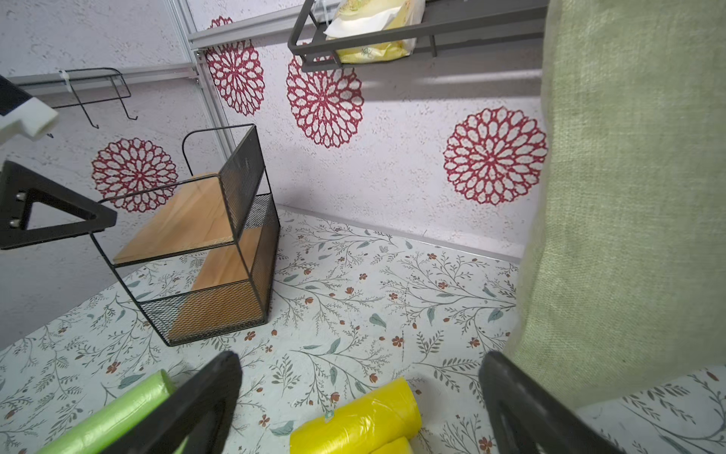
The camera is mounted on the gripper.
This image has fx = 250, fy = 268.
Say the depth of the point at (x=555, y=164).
7.3 in.
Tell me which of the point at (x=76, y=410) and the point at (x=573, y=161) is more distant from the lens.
The point at (x=76, y=410).
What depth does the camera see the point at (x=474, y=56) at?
16.2 in.
